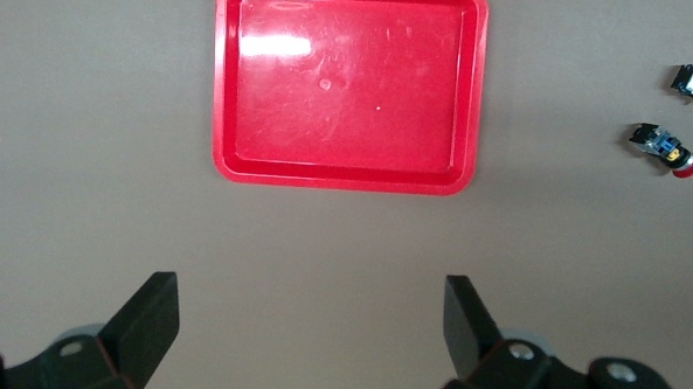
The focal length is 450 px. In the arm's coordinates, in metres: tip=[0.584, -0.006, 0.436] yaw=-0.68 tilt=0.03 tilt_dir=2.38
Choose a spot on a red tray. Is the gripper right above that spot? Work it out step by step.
Red tray: at (348, 76)
Where the gripper would land: (342, 149)
Offset right in the picture ≈ 0.011 m
Offset up in the picture ≈ 0.096 m
Picture right, in the arm's axes = (cos(yaw), sin(yaw)) = (cos(-0.68), sin(-0.68)) = (0.778, -0.629)
Picture up, in the arm's axes = (-sin(yaw), cos(yaw)) = (0.629, 0.778)
Move = offset right × picture right + offset up × picture up = 0.011 × (0.778, -0.629) + 0.096 × (0.629, 0.778) = (0.069, 0.068) m
Target = tip + move = (0.584, -0.006) + (0.069, 0.068) = (0.653, 0.062) m
Distance to move = √(0.069² + 0.068²) = 0.097 m
Lined up (within 0.02 m)? 0.097 ≥ 0.02, so no
